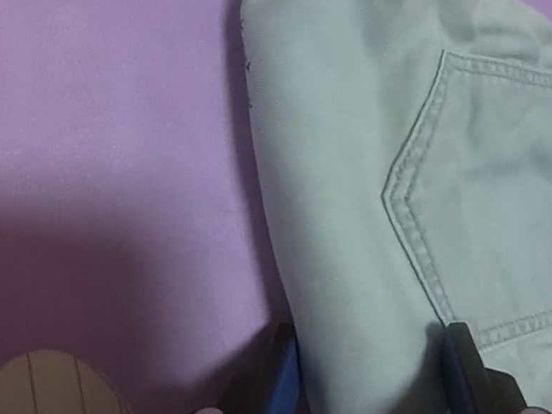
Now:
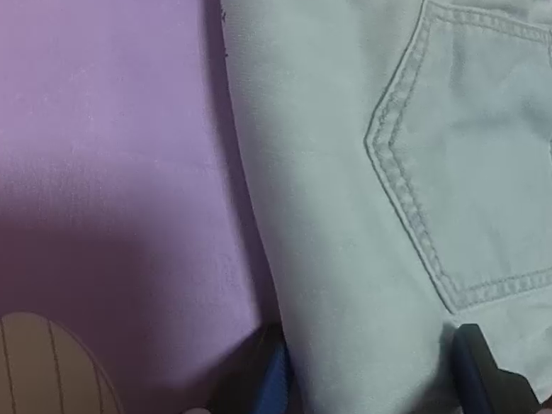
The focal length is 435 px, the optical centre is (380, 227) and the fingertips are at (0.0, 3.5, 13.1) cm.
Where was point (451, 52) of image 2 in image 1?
[468, 102]
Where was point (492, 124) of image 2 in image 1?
[503, 170]
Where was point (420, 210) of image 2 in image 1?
[434, 262]
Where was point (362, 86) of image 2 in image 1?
[381, 141]
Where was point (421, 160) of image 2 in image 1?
[436, 212]
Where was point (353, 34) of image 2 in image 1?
[373, 90]
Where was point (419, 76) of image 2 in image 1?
[436, 130]
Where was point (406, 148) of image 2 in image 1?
[421, 202]
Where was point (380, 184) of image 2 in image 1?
[396, 238]
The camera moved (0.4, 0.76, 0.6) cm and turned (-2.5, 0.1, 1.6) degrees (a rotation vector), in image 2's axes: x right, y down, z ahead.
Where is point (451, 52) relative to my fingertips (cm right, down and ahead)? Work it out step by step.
Match in image 1: (468, 102)
Lens distortion: too large to triangulate
Depth by eye ≈ 13.1 cm
Right of the camera ≈ 2.3 cm
Down from the camera ≈ -5.6 cm
From the fingertips = (right, down, depth) − fingertips = (2.3, -5.6, 13.1) − (0.0, 3.5, 13.1) = (2.3, -9.1, 0.0) cm
Would the fingertips close on that exact spot? no
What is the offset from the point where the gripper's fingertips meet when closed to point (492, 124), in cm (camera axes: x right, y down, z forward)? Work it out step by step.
Match in image 1: (503, 170)
Lens distortion: too large to triangulate
Depth by eye ≈ 14.6 cm
Right of the camera ≈ 3.9 cm
Down from the camera ≈ -3.6 cm
From the fingertips = (right, down, depth) − fingertips = (3.9, -3.6, 14.6) − (0.0, 3.5, 13.1) = (3.9, -7.1, 1.5) cm
Would the fingertips close on that exact spot? no
